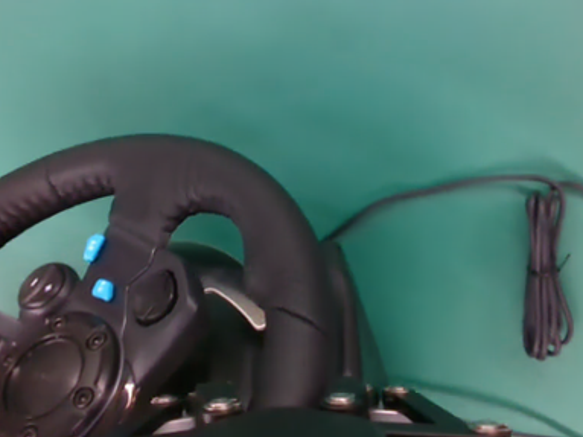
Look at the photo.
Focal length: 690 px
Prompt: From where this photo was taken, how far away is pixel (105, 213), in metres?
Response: 0.457m, roughly.

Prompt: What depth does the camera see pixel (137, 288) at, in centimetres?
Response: Approximately 29.4cm.

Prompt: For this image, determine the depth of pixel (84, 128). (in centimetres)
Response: About 44.9cm.

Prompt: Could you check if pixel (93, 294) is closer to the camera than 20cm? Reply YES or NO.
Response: NO

